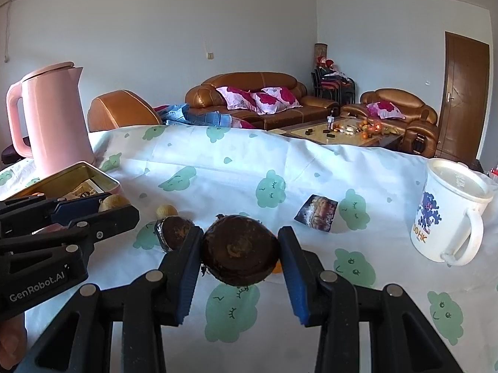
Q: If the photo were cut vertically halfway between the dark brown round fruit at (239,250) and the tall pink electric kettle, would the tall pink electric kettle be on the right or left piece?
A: left
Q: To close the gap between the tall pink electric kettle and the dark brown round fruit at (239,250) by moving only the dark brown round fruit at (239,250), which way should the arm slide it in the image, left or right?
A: left
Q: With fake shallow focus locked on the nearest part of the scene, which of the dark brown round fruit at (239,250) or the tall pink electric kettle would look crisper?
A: the dark brown round fruit
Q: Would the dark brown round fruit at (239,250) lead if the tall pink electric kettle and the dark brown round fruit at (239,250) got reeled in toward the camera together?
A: yes
